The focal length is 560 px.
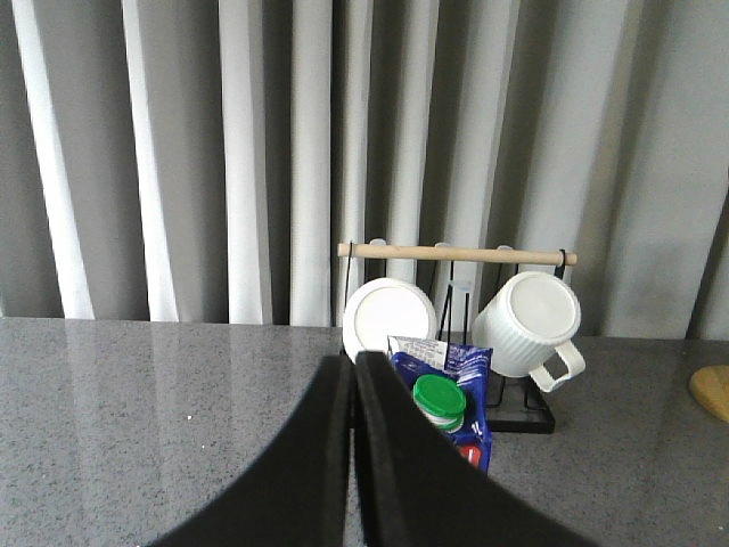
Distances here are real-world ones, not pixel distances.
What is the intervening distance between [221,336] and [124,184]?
23.2 cm

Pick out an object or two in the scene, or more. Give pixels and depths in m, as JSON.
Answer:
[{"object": "milk", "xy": [450, 399], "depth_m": 0.307}]

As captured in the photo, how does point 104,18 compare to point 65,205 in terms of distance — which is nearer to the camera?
point 104,18

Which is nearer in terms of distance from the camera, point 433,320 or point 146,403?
point 433,320

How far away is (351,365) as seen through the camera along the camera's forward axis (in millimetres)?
110

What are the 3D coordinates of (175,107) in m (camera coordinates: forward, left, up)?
(0.658, 0.221, 0.165)

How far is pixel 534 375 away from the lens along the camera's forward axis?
0.566m

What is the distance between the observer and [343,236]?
0.704 meters

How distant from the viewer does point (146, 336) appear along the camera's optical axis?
716mm

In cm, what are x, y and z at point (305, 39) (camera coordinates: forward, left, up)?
(60.9, 6.4, 22.7)

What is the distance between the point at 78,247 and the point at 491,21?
56.5cm

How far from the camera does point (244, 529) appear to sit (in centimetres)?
6.0

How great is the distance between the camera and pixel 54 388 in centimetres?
60.7

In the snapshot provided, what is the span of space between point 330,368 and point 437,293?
634 millimetres

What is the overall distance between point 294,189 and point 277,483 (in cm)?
63.3

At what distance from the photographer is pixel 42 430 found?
1.792ft

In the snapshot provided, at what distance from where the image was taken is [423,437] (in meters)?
0.080

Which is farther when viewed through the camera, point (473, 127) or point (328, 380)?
point (473, 127)
